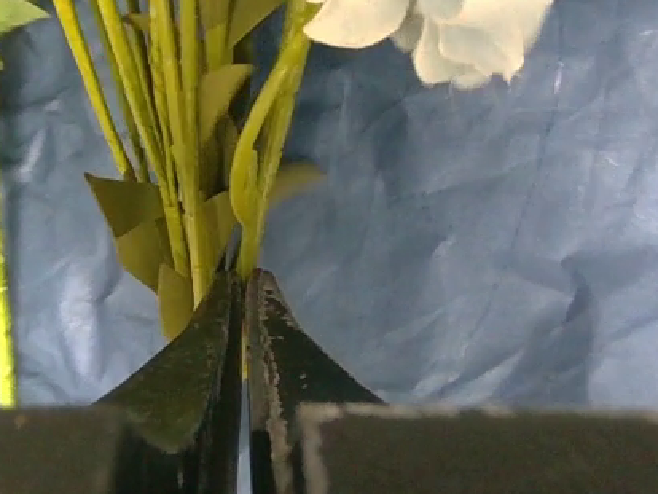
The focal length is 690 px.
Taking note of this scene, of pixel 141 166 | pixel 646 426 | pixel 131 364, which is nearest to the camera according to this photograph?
pixel 646 426

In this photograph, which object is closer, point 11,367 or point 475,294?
point 475,294

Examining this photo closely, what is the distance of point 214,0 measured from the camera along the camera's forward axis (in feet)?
0.45

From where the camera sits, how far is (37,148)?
0.18 m

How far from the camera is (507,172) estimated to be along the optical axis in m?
0.15

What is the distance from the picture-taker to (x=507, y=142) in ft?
0.49

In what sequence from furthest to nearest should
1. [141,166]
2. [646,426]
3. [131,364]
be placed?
1. [131,364]
2. [141,166]
3. [646,426]

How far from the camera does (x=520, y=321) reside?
0.16m

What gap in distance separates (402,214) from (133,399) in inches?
3.64

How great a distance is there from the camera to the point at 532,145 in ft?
0.48

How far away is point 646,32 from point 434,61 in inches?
2.01

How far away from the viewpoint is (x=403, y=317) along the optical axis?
16.5 centimetres

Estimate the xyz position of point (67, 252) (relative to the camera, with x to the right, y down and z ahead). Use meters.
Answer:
(-0.074, 0.002, 0.190)

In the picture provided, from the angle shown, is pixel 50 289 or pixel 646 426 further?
pixel 50 289

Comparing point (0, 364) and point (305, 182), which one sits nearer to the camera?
point (305, 182)

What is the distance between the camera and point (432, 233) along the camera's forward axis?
15.8 centimetres

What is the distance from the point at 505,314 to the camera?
0.515 feet

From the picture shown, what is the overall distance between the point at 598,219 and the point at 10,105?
152 millimetres

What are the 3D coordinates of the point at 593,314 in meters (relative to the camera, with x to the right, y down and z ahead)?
(0.054, 0.014, 0.151)

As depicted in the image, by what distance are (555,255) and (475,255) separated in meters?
0.02

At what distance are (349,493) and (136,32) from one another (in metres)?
0.13

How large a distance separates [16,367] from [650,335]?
0.555 ft

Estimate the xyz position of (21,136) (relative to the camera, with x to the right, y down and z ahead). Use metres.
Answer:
(-0.087, -0.031, 0.185)
